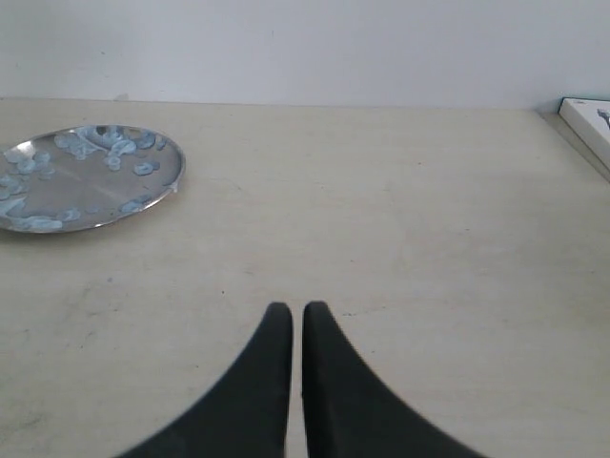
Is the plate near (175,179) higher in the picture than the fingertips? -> Yes.
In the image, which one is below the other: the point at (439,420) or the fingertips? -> The point at (439,420) appears below the fingertips in the image.
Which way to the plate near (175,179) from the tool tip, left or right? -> Left, as far as I can tell.
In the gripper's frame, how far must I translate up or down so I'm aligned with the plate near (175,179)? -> Move 0.065 m down.
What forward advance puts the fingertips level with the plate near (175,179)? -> The plate near (175,179) is 0.348 m ahead.
